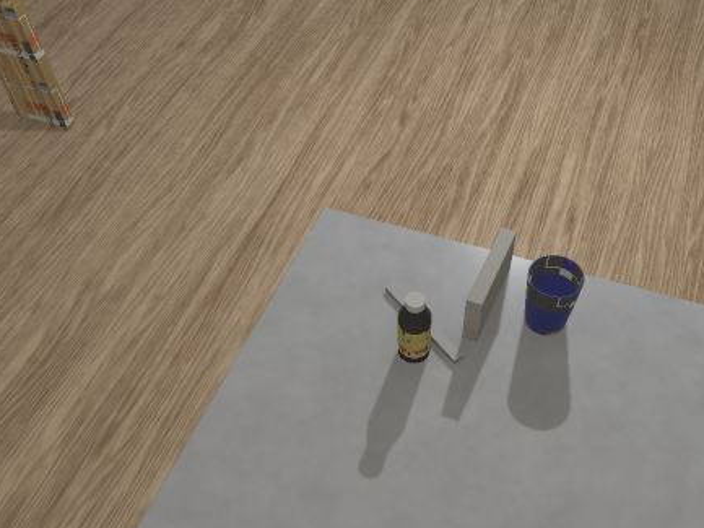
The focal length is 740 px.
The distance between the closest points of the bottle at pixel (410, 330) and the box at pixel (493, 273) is 2.2 inches.
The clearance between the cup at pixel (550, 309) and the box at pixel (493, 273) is 1.7 inches.
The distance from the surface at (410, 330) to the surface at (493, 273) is 6.4 inches.
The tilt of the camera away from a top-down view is 42 deg.
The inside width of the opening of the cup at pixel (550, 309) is 3.2 inches.
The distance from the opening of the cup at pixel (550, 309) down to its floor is 4.1 inches.
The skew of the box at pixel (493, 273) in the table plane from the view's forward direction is 29 deg.
